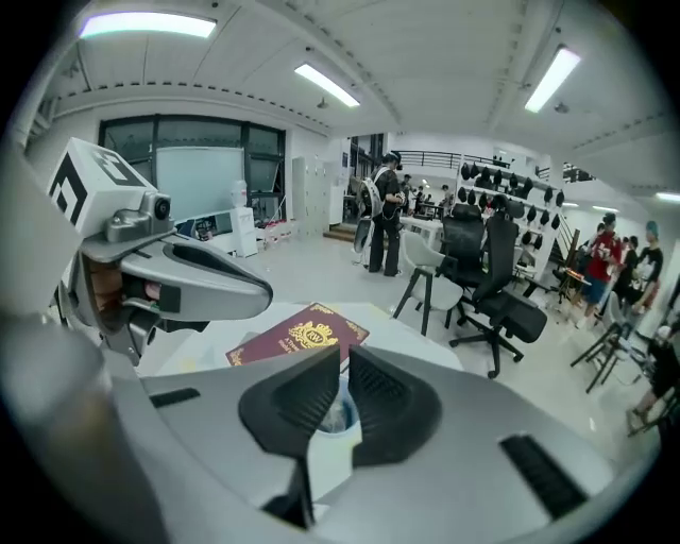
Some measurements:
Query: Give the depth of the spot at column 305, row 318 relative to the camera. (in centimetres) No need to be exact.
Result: 33 cm
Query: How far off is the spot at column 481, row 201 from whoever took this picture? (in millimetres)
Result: 2043 mm
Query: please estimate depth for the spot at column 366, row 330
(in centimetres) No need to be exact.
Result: 30 cm
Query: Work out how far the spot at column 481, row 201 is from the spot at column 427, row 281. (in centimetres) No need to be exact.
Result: 240 cm
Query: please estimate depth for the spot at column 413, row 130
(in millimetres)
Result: 2665 mm
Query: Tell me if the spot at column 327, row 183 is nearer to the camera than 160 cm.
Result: no
